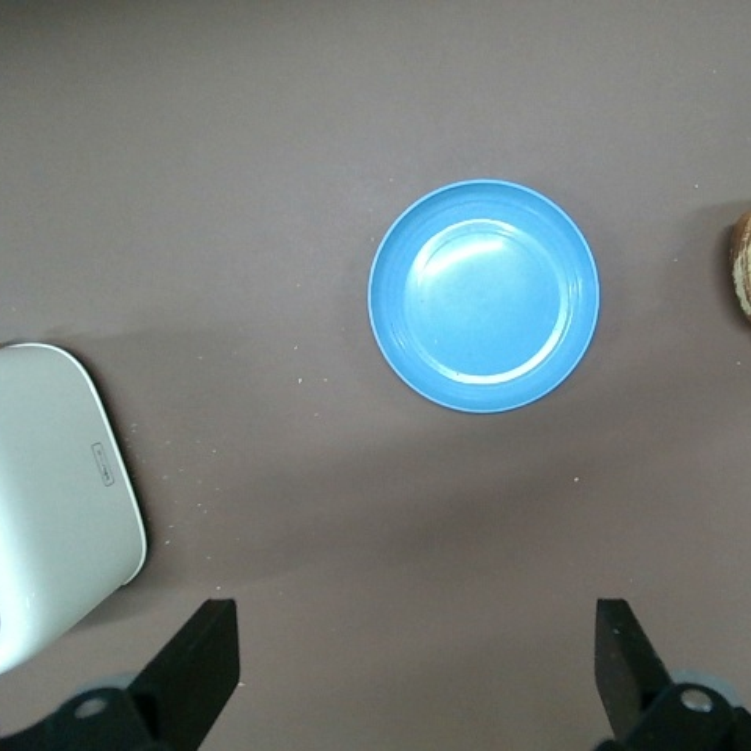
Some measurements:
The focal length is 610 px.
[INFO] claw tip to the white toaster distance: 386 mm
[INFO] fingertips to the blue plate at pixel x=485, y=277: right 35 mm, up 121 mm, forward 379 mm
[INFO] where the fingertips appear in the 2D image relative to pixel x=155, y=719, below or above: above
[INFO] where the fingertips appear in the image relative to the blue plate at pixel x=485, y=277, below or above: below
